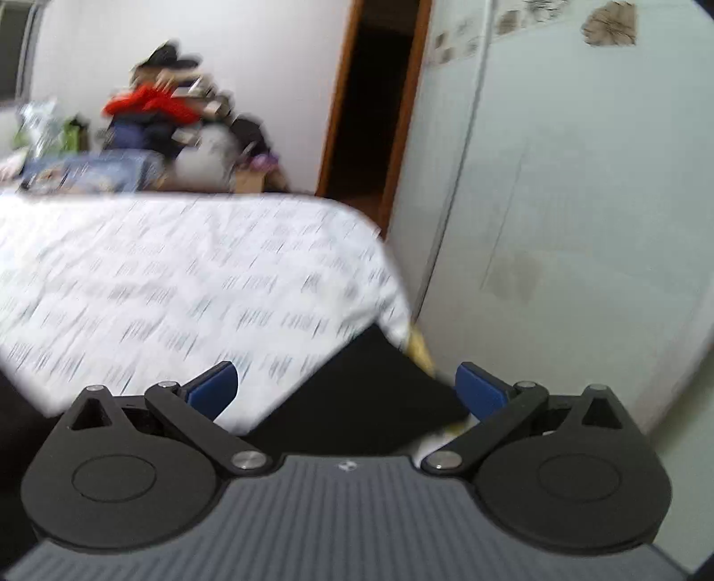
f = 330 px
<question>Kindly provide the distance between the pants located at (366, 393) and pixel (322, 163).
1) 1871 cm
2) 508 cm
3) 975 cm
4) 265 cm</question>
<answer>4</answer>
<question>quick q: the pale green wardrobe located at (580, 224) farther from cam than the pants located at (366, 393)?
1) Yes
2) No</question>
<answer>1</answer>
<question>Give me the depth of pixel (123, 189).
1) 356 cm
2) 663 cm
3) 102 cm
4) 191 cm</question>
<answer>3</answer>
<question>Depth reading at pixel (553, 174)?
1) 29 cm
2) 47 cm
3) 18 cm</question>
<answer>2</answer>
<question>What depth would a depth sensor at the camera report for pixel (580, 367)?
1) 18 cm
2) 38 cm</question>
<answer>2</answer>
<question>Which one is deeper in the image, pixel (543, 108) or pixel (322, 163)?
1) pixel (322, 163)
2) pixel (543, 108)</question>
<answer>1</answer>
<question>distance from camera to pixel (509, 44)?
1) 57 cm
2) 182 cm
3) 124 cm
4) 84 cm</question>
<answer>1</answer>
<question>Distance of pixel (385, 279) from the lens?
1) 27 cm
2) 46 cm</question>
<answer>2</answer>
